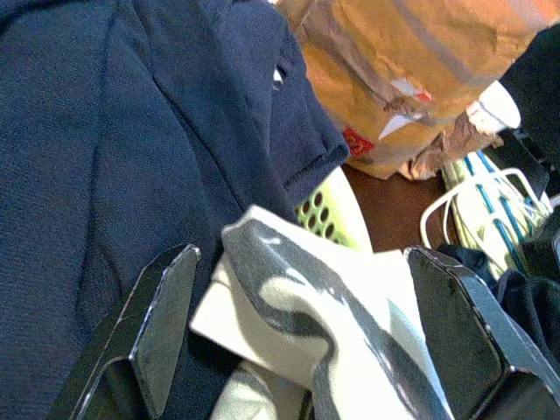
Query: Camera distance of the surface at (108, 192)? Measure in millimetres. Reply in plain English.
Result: Seen from the camera, the surface at (108, 192) lies at a depth of 103 mm.
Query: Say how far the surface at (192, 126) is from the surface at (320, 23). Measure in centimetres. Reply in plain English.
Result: The surface at (320, 23) lies at a distance from the surface at (192, 126) of about 17.0 cm.
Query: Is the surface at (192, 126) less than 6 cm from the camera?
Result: no
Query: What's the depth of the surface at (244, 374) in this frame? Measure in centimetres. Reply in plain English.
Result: The camera sees the surface at (244, 374) at a depth of 11.2 cm.
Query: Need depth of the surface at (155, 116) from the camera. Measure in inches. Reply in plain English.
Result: The range from the camera to the surface at (155, 116) is 4.9 in.
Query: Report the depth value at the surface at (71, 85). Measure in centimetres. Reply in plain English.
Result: The z-distance from the camera to the surface at (71, 85) is 11.3 cm.
